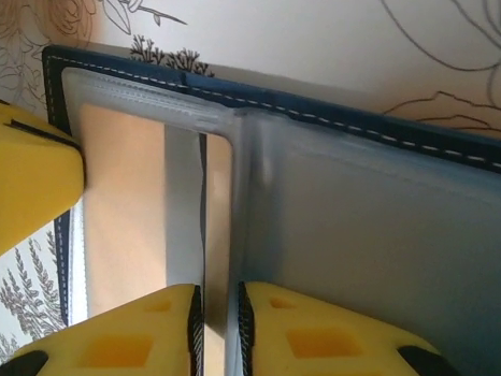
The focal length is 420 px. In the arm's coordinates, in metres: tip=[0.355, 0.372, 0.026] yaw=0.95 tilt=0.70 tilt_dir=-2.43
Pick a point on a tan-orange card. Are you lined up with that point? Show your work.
Tan-orange card: pixel (124, 207)
Going straight down, the gripper lands at: (227, 295)
Gap right in the picture ≈ -0.037 m
Gap up in the picture ≈ 0.012 m
Picture right, in the arm's axes = (cos(yaw), sin(yaw)) = (cos(0.95), sin(0.95)) = (0.582, 0.813)
Picture up, in the arm's axes = (-sin(yaw), cos(yaw)) = (-0.813, 0.582)
Move = gap right × picture right + gap up × picture up = -0.037 × (0.582, 0.813) + 0.012 × (-0.813, 0.582) = (-0.031, -0.023) m
Target = tip + move = (0.355, 0.372) + (-0.031, -0.023) = (0.324, 0.349) m
Distance to move = √((-0.031)² + (-0.023)²) = 0.039 m
Lined up (within 0.02 m)? 0.039 ≥ 0.02, so no
